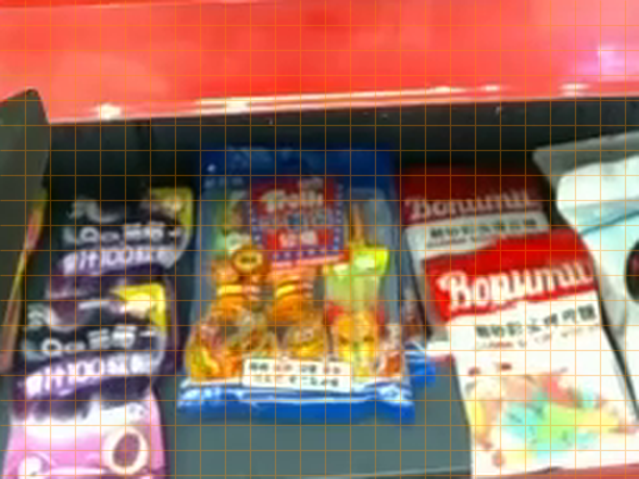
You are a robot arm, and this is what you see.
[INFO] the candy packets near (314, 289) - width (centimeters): 14.6
